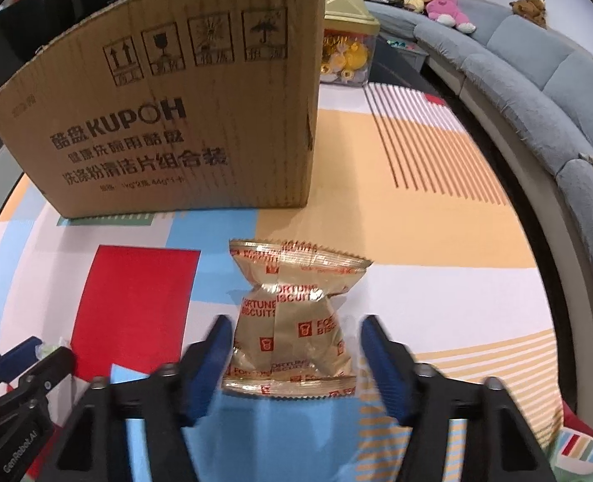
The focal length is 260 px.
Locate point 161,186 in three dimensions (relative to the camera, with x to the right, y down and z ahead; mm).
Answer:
(-90, -37, 151)

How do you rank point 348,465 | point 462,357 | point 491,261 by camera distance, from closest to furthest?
point 348,465
point 462,357
point 491,261

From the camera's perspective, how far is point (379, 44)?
1.569 ft

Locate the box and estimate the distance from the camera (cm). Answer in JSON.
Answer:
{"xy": [168, 108], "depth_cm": 10.2}

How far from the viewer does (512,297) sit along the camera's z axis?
5.75 inches

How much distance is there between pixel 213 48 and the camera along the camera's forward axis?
0.257ft

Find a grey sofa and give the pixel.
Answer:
(542, 87)

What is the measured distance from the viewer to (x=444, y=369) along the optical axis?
122mm

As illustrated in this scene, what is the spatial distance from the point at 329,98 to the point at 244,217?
200 millimetres

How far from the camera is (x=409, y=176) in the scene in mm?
206

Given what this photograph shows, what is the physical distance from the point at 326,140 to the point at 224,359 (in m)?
0.203

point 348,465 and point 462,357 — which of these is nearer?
point 348,465

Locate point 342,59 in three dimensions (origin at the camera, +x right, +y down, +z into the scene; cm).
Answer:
(5.8, -23.3, 26.5)

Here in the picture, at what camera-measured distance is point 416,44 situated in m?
1.197

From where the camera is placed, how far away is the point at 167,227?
0.172m

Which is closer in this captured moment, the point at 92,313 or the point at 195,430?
the point at 195,430

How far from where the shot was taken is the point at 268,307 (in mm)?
101

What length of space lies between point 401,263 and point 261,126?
121mm

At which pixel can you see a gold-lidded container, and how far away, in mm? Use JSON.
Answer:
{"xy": [346, 51], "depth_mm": 255}

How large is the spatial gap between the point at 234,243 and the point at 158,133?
0.241ft
